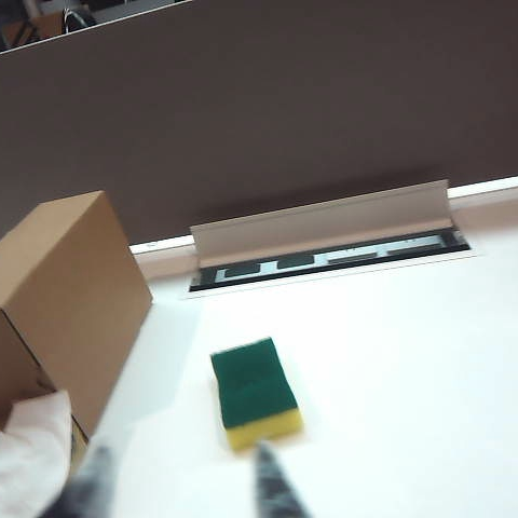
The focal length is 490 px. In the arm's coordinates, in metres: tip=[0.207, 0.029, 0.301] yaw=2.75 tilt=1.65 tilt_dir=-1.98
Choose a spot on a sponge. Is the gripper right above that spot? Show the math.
Sponge: at (254, 393)
Spot straight below the gripper: below the picture
Gap right in the picture ≈ -0.037 m
Gap up in the picture ≈ 0.283 m
Picture right, in the arm's axes = (cos(yaw), sin(yaw)) = (cos(2.75), sin(2.75)) = (-0.924, 0.382)
Picture up, in the arm's axes = (-sin(yaw), cos(yaw)) = (-0.382, -0.924)
Move = gap right × picture right + gap up × picture up = -0.037 × (-0.924, 0.382) + 0.283 × (-0.382, -0.924) = (-0.074, -0.276) m
Target = tip + move = (0.207, 0.029) + (-0.074, -0.276) = (0.133, -0.247) m
Distance to move = √((-0.074)² + (-0.276)²) = 0.286 m
Lined up (within 0.02 m)? 0.286 ≥ 0.02, so no
